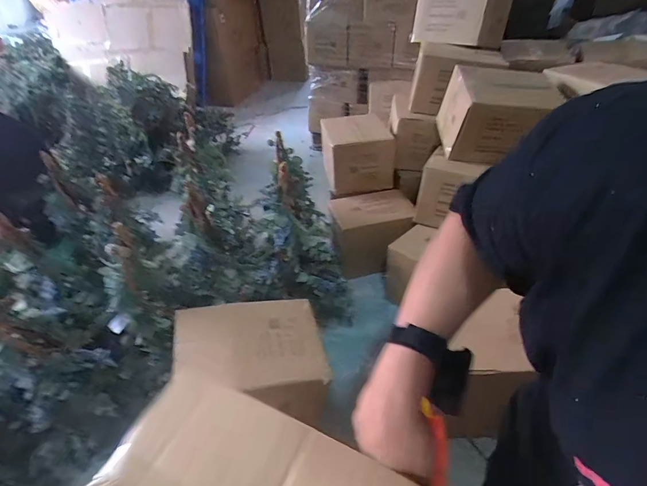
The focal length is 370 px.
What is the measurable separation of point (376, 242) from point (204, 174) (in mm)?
729

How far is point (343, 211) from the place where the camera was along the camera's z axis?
148.9 cm

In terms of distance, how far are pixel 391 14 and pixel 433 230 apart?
3.742 feet

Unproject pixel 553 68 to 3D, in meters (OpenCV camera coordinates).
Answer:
(0.790, -0.599, 1.262)

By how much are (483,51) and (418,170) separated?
0.506 meters

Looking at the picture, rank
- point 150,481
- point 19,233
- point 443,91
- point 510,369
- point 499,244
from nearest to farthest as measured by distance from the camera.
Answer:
1. point 499,244
2. point 150,481
3. point 510,369
4. point 19,233
5. point 443,91

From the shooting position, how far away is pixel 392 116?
1579 millimetres

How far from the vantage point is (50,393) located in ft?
2.936

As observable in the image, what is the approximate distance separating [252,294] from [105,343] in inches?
19.85

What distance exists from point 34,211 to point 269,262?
873mm

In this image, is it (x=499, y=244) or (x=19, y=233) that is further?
(x=19, y=233)

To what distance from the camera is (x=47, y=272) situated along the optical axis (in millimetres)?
1067

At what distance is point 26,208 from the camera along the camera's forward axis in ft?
4.227

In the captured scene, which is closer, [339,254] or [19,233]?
[19,233]

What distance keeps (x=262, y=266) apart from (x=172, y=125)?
1.252 meters

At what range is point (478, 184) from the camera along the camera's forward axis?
0.406 meters

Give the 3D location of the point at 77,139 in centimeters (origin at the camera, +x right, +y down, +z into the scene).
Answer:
(-148.3, -62.3, 221.0)

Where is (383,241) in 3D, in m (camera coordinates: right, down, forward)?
(0.243, -0.006, 1.487)

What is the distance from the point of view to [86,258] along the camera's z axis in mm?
1442

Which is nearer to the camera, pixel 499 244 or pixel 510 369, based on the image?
pixel 499 244

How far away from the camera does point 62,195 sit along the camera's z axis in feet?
4.338

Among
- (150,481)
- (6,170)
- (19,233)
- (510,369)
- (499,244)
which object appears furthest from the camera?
(6,170)

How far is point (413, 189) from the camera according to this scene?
159.7 cm
